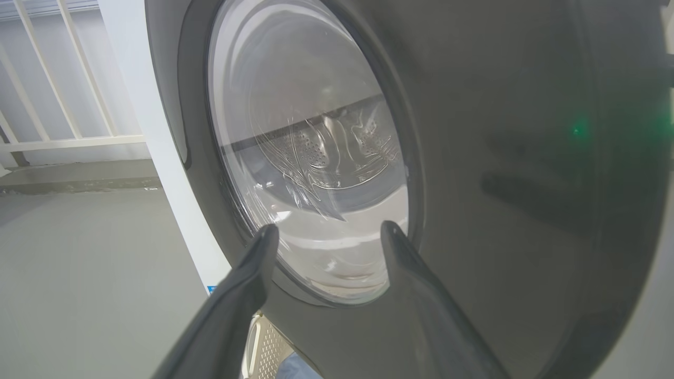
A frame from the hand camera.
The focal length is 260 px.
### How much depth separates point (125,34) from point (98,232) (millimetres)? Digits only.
594

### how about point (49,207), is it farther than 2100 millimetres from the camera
No

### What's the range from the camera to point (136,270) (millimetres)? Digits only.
767

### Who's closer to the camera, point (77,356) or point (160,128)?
point (160,128)

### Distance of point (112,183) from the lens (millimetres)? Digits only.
1176

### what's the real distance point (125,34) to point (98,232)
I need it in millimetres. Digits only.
909

